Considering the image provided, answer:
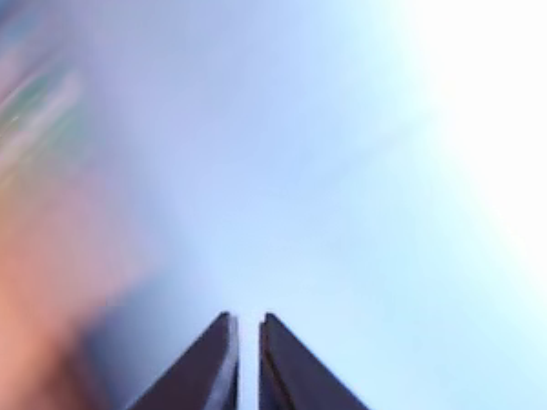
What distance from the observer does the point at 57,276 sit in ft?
1.970

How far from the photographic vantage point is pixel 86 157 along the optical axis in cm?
67.0

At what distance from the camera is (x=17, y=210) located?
62.8cm

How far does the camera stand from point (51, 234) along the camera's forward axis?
0.622 meters

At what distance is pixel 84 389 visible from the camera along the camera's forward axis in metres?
0.551

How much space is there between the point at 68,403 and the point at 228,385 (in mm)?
464

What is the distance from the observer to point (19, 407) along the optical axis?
533 mm

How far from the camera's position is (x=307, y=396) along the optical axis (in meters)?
0.102

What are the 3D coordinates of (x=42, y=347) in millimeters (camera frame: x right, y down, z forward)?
(-157, 97, 563)

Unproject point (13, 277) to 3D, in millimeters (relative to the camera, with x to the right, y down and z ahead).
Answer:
(-186, 52, 590)

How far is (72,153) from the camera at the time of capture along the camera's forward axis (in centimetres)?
66.8

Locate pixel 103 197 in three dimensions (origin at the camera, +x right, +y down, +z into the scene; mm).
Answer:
(-136, -6, 653)

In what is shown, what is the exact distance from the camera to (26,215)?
0.626 metres
